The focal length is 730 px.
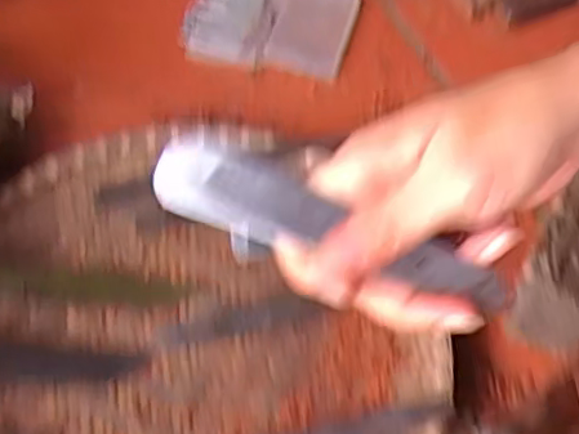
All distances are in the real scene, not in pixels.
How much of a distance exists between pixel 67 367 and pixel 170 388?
67mm

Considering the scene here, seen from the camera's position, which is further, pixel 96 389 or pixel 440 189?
pixel 96 389

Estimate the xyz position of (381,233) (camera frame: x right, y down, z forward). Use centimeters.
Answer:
(3.1, 0.6, 24.6)

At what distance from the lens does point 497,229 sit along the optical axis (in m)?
0.258

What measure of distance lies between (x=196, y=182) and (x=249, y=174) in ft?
0.063

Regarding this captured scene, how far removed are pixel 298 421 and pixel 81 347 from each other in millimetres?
148

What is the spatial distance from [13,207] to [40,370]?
0.126 meters

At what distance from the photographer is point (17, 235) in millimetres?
541

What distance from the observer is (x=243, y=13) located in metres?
0.642

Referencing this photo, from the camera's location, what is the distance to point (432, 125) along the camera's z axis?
9.87 inches

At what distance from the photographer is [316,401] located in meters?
0.443

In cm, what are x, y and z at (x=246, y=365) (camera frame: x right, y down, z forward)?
(-2.5, 9.1, 46.2)

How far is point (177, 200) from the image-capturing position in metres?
0.269

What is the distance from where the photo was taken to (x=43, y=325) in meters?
0.490

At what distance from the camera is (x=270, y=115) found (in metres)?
0.585

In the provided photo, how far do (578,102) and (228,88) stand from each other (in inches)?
15.10

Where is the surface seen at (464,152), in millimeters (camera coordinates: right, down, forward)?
(59, -22, 241)

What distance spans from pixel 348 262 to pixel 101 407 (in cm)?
27.0

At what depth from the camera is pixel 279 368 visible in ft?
1.494
